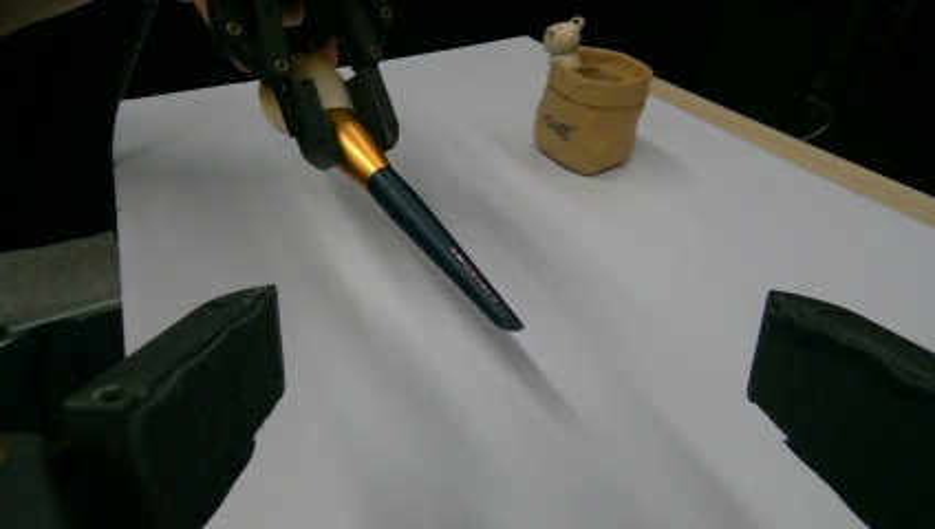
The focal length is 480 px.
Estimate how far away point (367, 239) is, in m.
0.325
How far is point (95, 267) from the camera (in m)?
1.058
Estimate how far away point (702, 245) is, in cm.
32.4
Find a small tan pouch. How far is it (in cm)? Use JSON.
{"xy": [596, 93], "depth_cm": 34.5}
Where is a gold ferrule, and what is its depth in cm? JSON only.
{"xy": [364, 159], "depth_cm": 22.8}
